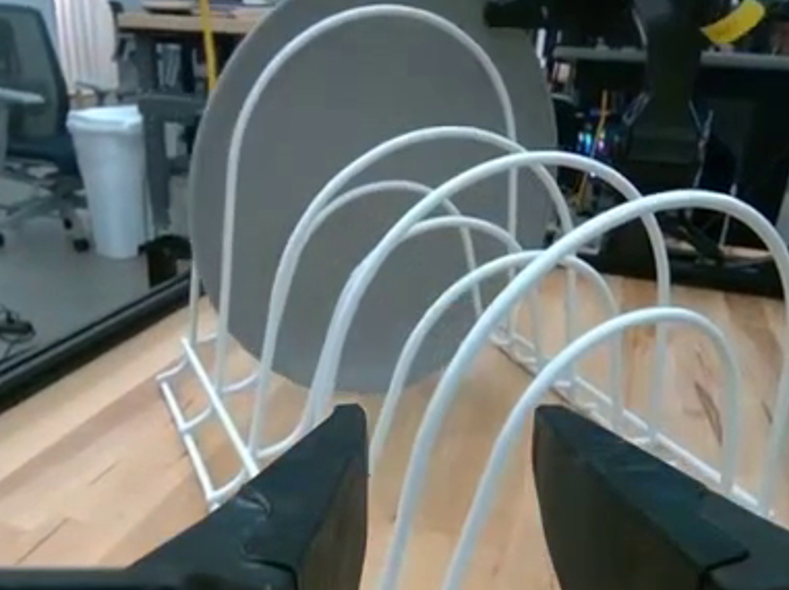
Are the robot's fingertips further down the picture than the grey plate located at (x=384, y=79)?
Yes.
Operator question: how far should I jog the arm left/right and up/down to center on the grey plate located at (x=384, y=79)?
About 1.9 cm to the left and 5.6 cm up.
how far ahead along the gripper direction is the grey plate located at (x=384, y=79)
31.2 cm more.
